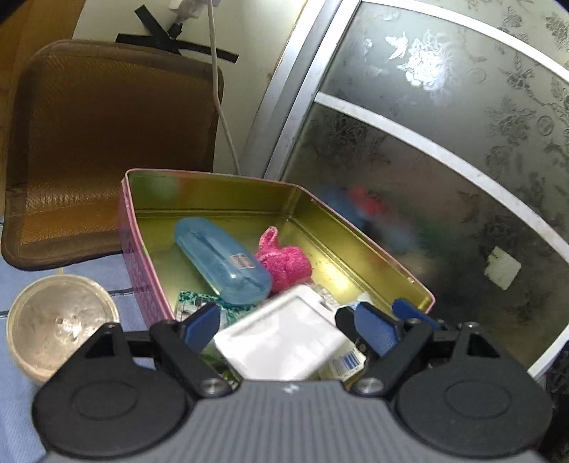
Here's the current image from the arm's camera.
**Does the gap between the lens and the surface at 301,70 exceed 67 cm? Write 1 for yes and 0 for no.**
0

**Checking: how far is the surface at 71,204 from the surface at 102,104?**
The segment joining the surface at 71,204 and the surface at 102,104 has a length of 14.6 cm.

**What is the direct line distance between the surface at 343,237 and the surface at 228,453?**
The estimated distance from the surface at 228,453 to the surface at 343,237 is 38.5 cm.

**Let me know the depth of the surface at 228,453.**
The estimated depth of the surface at 228,453 from the camera is 3.8 cm.

